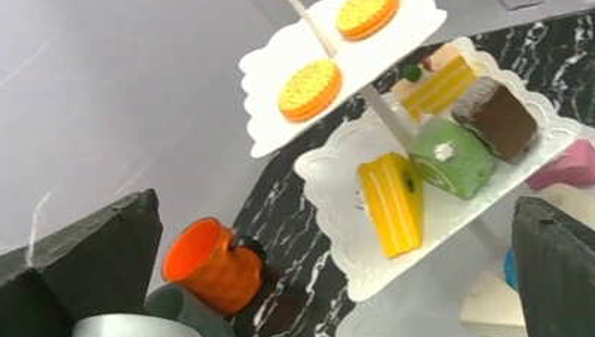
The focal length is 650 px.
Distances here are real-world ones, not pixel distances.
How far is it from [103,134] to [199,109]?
14.9 cm

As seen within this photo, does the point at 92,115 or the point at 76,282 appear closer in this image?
the point at 76,282

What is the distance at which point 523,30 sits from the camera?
29.73 inches

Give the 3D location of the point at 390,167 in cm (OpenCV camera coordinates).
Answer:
(6.8, -0.1, 46.2)

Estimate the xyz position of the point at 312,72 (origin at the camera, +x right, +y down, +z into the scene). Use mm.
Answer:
(11, -65, 429)

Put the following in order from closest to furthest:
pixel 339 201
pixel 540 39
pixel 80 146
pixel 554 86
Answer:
pixel 339 201, pixel 554 86, pixel 540 39, pixel 80 146

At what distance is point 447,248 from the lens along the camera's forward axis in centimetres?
60.0

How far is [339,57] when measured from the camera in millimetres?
431

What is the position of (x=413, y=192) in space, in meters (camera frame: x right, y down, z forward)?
(0.085, 0.017, 0.467)

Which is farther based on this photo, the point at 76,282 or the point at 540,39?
the point at 540,39

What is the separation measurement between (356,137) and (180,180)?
1.340ft

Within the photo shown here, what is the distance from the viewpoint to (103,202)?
2.755ft

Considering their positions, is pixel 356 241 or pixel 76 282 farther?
pixel 356 241

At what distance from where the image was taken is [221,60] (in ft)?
3.179

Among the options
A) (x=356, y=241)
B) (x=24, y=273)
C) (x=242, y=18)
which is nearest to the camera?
(x=24, y=273)

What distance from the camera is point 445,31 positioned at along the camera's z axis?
860 mm

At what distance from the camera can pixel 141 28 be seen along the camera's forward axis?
0.883m

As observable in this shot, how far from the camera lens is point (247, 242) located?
2.430 feet

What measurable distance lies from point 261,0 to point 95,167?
365 millimetres

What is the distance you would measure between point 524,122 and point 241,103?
24.10 inches

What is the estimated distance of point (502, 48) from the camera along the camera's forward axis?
2.493 feet

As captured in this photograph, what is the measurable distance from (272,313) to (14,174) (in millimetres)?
336

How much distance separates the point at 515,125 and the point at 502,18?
0.417m
